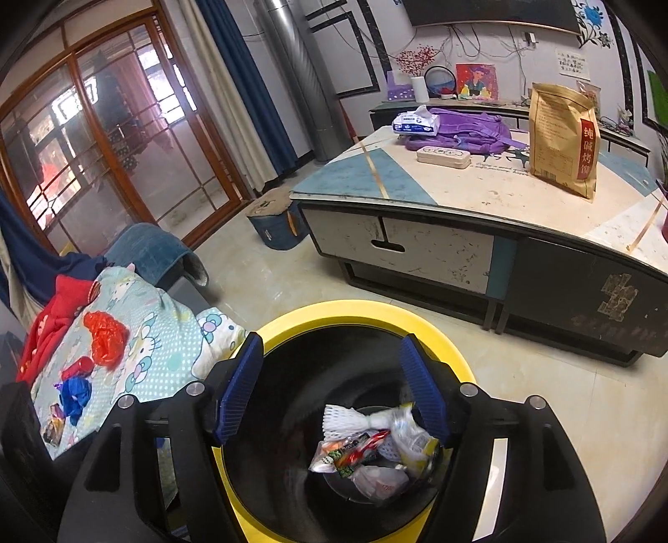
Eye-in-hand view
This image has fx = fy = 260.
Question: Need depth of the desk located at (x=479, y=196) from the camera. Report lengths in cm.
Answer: 47.2 cm.

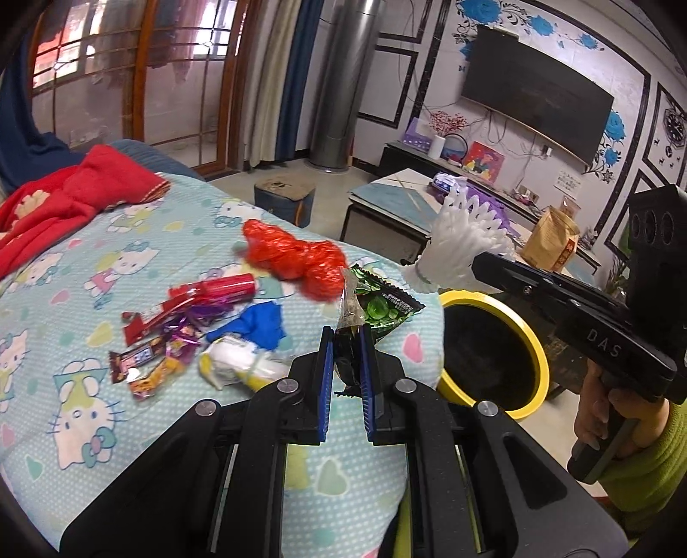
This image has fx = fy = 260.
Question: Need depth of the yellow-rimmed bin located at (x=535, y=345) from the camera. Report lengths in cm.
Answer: 39.8 cm.

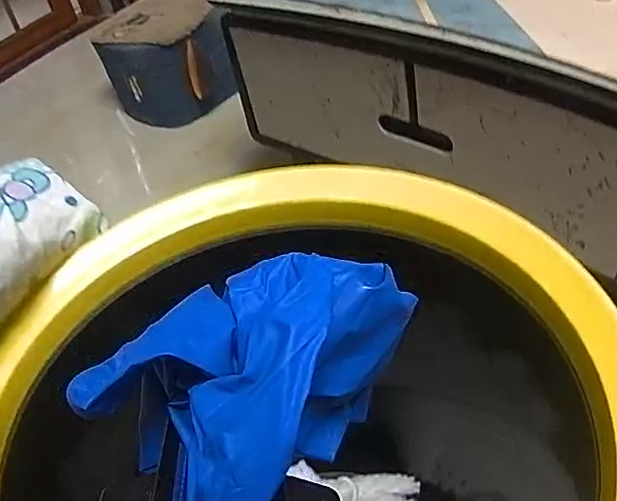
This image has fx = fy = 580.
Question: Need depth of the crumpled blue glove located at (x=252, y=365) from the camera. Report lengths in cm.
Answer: 9.6 cm.

